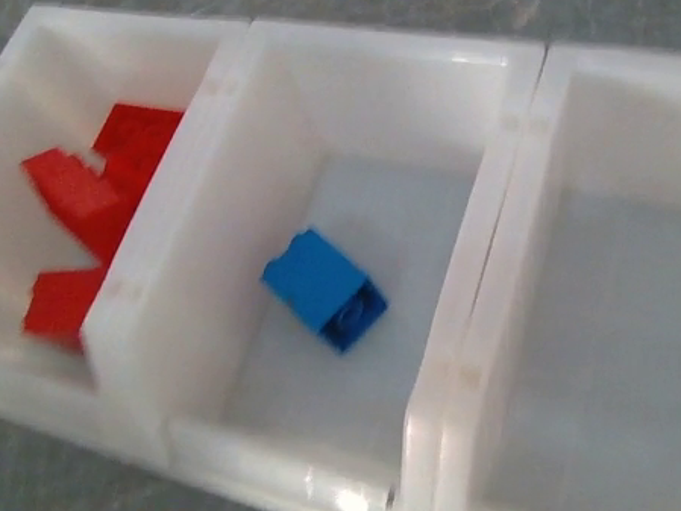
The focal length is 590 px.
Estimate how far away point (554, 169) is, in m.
0.214
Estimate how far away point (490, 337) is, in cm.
17.5
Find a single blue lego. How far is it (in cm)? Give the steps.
Location: (323, 288)
Endpoints: (286, 250), (366, 330)
Apparent size = sqrt((366 - 286)^2 + (330 - 250)^2) = 113 px
Actual size ≈ 4.9 cm
Distance from the camera = focal length * actual size / apparent size = 590 * 4.9 / 113 = 25.6 cm
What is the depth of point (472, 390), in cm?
17.0
